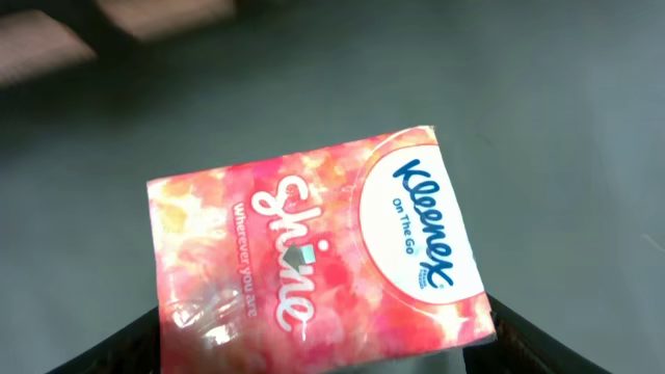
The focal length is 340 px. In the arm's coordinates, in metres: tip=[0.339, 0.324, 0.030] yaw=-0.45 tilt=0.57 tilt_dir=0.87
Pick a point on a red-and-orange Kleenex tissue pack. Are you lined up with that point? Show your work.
Red-and-orange Kleenex tissue pack: at (319, 278)
Where the gripper would land: (329, 306)
Gap right in the image ≈ -0.006 m
Gap up in the image ≈ 0.012 m
Image right, in the arm's axes = (cos(yaw), sin(yaw)) = (cos(-0.45), sin(-0.45)) = (0.900, -0.435)
Image up, in the arm's axes = (-sin(yaw), cos(yaw)) = (0.435, 0.900)
Move = gap right × image right + gap up × image up = -0.006 × (0.900, -0.435) + 0.012 × (0.435, 0.900) = (0.000, 0.013) m
Goal = tip + move = (0.339, 0.324) + (0.000, 0.013) = (0.339, 0.337) m
Distance to move = √(0.000² + 0.013²) = 0.013 m
Lined up (within 0.02 m)? 0.013 < 0.02, so yes
